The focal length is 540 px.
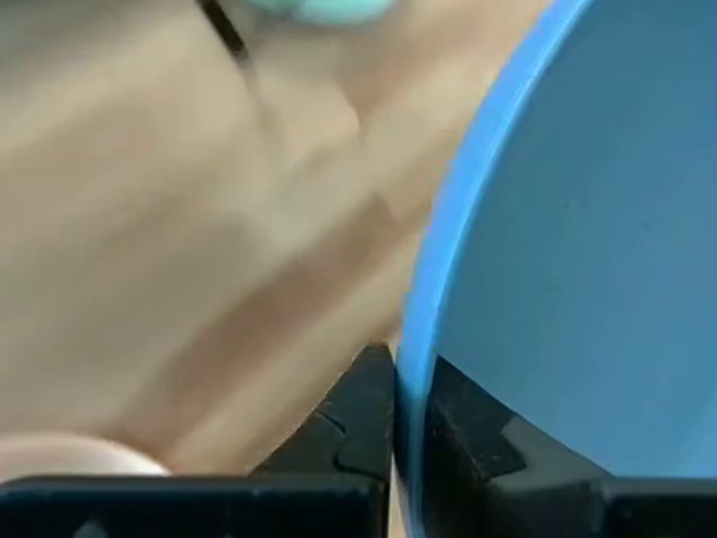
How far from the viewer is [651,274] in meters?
0.150

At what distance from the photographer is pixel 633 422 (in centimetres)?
16.1

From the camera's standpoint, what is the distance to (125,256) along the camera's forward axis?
292 mm

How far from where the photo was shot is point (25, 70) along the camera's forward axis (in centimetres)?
27.5

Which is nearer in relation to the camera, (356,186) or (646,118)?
(646,118)

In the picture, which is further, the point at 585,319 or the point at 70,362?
the point at 70,362

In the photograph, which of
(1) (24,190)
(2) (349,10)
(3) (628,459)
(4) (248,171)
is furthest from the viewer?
(2) (349,10)

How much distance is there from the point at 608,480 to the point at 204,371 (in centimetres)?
29.1

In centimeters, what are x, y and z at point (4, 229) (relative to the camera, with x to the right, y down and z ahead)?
(-17.7, -1.9, 26.6)

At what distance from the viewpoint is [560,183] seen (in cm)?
11.9

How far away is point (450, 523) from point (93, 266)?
263mm

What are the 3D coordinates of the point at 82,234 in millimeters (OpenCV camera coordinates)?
(-146, -18, 282)

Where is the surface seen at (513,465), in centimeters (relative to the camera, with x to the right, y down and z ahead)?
(1.8, 2.3, 6.1)

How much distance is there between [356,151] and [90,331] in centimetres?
19.8

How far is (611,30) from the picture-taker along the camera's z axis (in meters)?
0.109

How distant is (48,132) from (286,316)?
0.537 ft

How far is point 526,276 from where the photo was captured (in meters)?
0.123

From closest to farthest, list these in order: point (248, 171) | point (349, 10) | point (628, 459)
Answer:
point (628, 459) → point (248, 171) → point (349, 10)

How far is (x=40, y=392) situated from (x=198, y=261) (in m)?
0.104

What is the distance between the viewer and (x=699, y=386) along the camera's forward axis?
174mm

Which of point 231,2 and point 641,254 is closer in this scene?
point 641,254

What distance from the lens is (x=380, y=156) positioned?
37.5cm

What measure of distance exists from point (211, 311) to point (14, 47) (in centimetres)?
17.0
